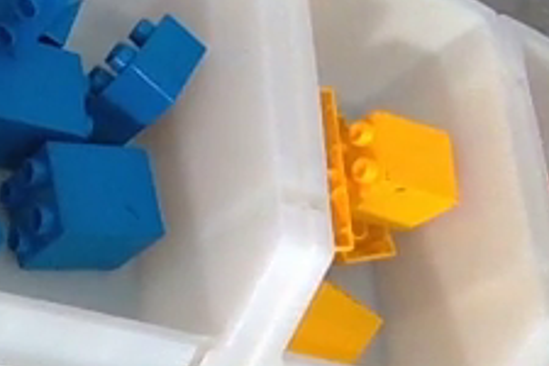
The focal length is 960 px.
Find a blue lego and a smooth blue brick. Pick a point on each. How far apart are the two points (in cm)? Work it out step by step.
Blue lego: at (81, 201), depth ≈ 29.9 cm
Smooth blue brick: at (20, 96), depth ≈ 30.2 cm
Difference across the image ≈ 3.8 cm
Depth difference = 30.2 − 29.9 = 0.3 cm
Distance = √(difference across the image² + depth difference²) = √(3.8² + 0.3²) = 3.8 cm
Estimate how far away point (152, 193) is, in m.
0.317
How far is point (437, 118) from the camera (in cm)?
40.4
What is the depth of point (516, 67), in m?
0.392
